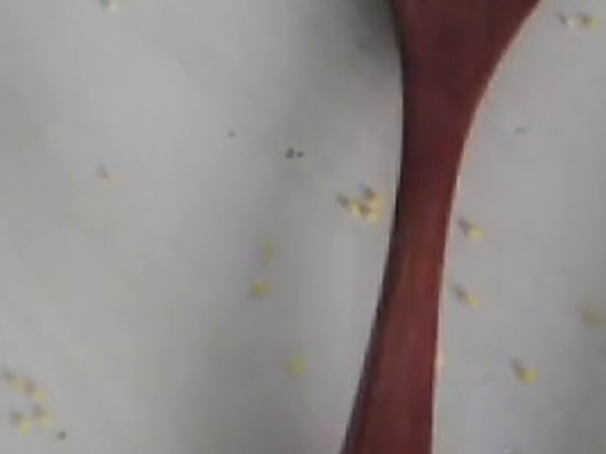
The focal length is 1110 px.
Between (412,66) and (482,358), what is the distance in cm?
4.7

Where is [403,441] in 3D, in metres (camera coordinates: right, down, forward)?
(0.014, 0.031, 0.160)

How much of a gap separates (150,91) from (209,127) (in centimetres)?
1.2

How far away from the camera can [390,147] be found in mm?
182

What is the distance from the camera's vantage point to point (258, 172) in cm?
17.8

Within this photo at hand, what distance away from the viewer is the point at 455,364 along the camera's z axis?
0.17m

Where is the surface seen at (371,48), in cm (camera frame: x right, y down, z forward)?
(1.1, -3.0, 18.8)

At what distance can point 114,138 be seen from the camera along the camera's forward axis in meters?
0.18

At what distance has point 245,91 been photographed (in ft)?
0.60

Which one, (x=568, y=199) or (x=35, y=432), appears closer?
(x=35, y=432)

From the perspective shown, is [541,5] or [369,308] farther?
[541,5]

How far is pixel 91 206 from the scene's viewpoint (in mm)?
173

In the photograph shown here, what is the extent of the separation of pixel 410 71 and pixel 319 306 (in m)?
0.04

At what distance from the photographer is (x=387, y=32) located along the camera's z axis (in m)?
0.19

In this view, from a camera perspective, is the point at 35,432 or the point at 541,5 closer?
the point at 35,432

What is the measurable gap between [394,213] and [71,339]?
2.13 inches

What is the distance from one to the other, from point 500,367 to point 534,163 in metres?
0.03

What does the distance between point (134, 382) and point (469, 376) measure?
0.05 m

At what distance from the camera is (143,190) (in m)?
0.17

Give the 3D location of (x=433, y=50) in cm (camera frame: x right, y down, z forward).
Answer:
(2.0, -2.8, 18.0)

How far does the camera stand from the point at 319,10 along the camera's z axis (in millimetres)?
189
